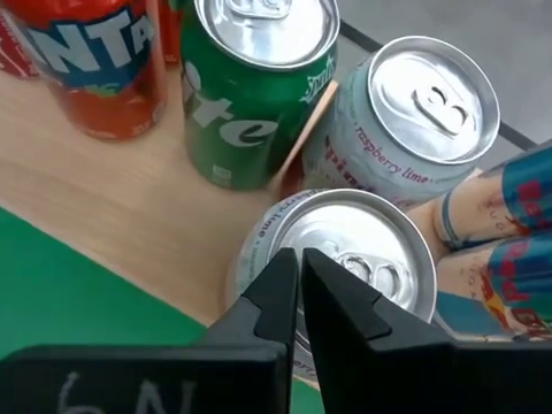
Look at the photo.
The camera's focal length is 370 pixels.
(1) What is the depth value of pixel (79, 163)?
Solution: The camera is 22.2 centimeters from pixel (79, 163).
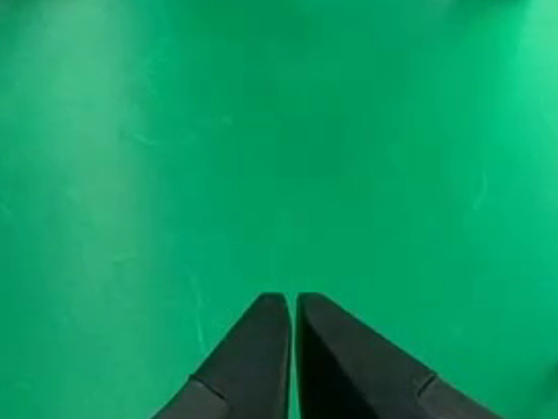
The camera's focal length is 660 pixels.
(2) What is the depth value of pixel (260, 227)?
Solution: The camera is 45.4 centimeters from pixel (260, 227).
